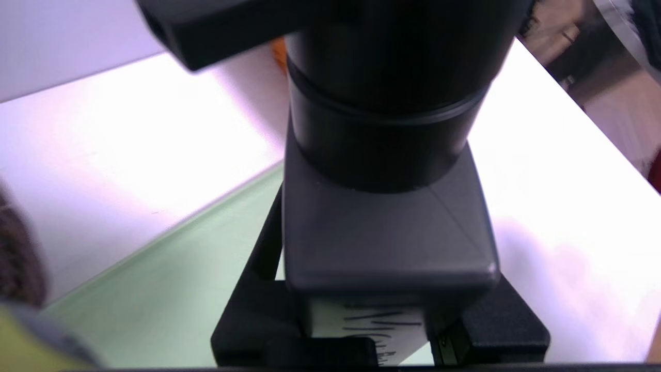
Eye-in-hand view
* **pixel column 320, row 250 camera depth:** 6.0 cm
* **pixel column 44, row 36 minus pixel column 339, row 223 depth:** 18.8 cm
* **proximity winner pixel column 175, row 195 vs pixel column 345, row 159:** pixel column 345, row 159
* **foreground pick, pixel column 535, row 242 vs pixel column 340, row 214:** pixel column 340, row 214
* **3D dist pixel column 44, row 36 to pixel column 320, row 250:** 31.4 cm
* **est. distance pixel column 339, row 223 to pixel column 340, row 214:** 0.2 cm
